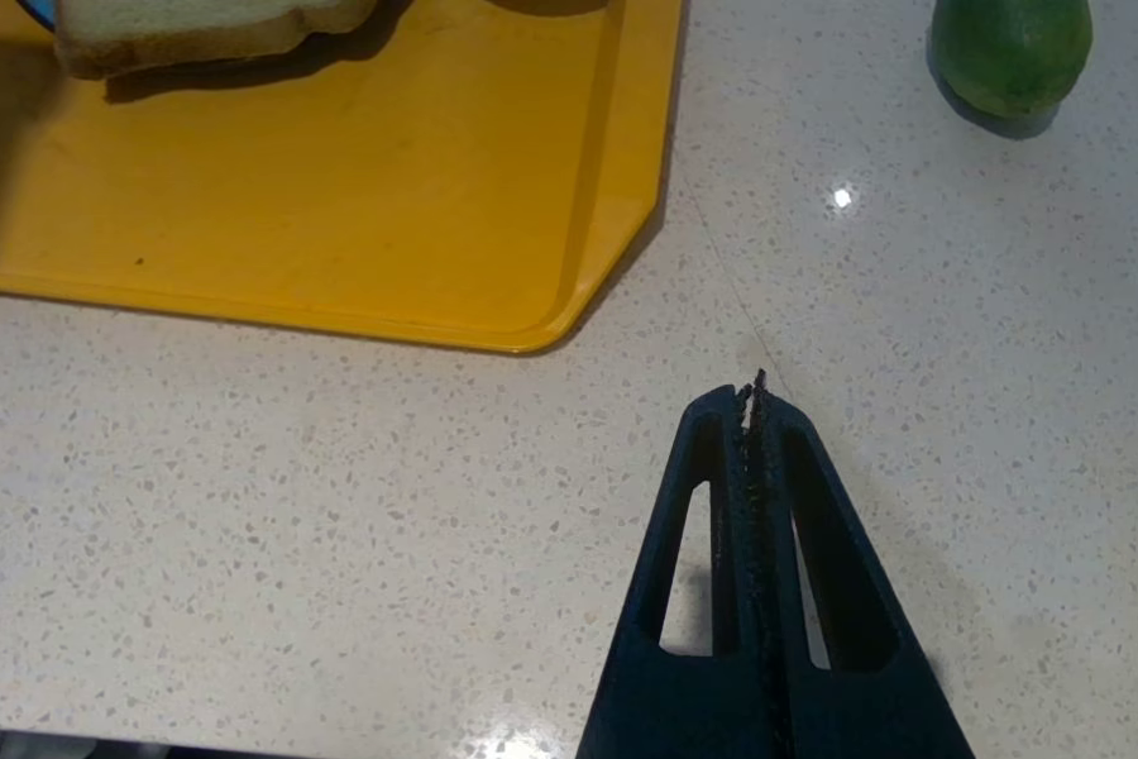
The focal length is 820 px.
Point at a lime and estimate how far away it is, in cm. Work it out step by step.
Pixel: (1010, 46)
Endpoints: (933, 58), (1086, 58)
Span in the image = 1086 - 933 = 153 px
True span ≈ 6.5 cm
Distance from the camera = focal length × true span / span in the image = 820 × 6.5 / 153 = 34.8 cm
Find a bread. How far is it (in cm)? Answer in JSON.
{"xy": [196, 36], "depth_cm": 34.5}
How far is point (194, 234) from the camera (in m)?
0.354
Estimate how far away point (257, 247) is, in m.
0.355
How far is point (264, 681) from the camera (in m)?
0.306
